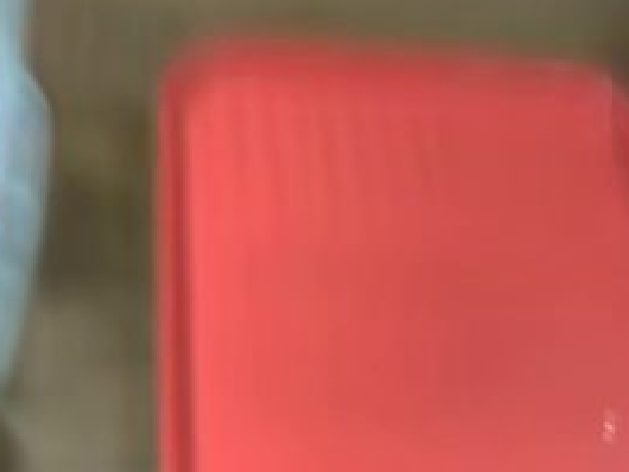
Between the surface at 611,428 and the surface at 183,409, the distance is 21.3 centimeters.
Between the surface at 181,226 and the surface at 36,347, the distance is 9.4 centimeters.
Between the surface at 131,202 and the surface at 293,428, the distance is 14.5 centimeters.
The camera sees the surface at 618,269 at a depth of 43.7 centimeters.
